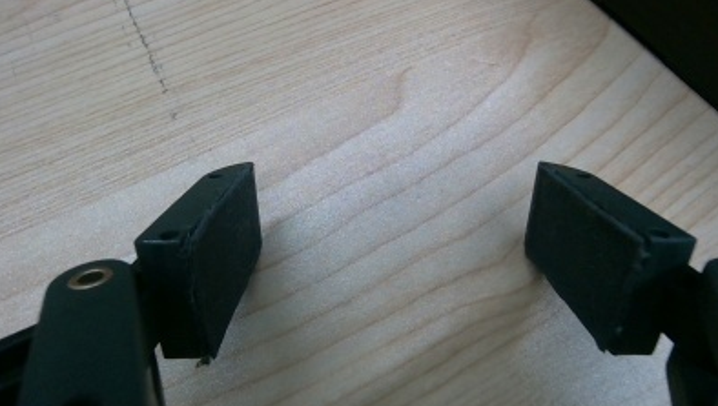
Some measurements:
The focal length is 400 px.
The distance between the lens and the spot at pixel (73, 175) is 11.3 cm.
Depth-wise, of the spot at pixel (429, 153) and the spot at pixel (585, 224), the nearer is the spot at pixel (585, 224).
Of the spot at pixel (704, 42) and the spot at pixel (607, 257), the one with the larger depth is the spot at pixel (704, 42).
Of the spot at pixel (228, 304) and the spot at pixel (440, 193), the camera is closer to the spot at pixel (228, 304).
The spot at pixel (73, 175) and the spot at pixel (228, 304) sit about 7.2 cm from each other.
